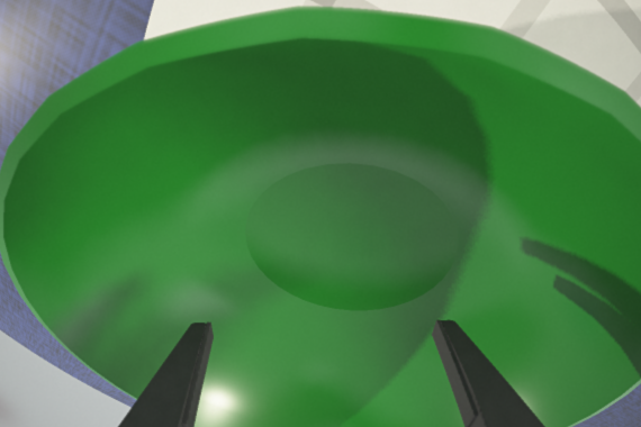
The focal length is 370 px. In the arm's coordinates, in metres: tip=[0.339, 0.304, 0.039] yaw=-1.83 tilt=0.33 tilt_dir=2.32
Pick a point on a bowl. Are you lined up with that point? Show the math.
Bowl: at (337, 225)
Spot straight below the gripper: (340, 226)
Offset right in the picture ≈ 0.000 m
Offset up in the picture ≈ 0.001 m
Picture right, in the arm's axes = (cos(yaw), sin(yaw)) = (cos(-1.83), sin(-1.83)) = (-0.256, -0.967)
Picture up, in the arm's axes = (-sin(yaw), cos(yaw)) = (0.967, -0.256)
Move = offset right · picture right + offset up · picture up = 0.000 · (-0.256, -0.967) + 0.001 · (0.967, -0.256) = (0.001, 0.000) m
New position = tip + move = (0.339, 0.304) + (0.001, 0.000) = (0.340, 0.304) m
Distance to move = √(0.001² + 0.000²) = 0.001 m
Lined up (within 0.02 m)? 0.001 < 0.02, so yes
